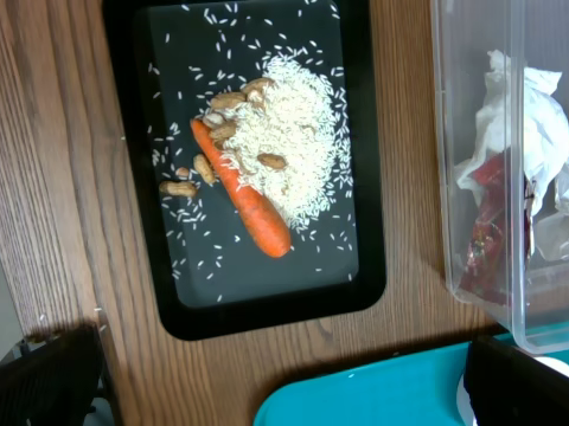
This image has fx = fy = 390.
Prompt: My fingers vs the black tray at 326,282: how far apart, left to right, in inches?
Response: Right by 1.5 in.

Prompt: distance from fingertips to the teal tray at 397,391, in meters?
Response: 0.350 m.

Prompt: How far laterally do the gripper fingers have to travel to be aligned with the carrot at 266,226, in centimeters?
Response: Left by 1.5 cm.

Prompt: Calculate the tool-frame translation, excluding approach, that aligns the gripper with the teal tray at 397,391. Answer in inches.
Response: Right by 4.5 in, then down by 10.3 in.

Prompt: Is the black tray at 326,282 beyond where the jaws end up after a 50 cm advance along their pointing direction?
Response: No.

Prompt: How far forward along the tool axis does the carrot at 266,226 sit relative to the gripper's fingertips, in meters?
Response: 0.205 m.

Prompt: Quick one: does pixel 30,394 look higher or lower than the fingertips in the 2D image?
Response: Lower.

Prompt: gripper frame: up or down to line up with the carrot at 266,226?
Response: Down.

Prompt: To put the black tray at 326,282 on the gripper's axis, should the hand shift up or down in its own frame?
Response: Down.

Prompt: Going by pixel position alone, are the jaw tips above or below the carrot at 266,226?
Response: Below.

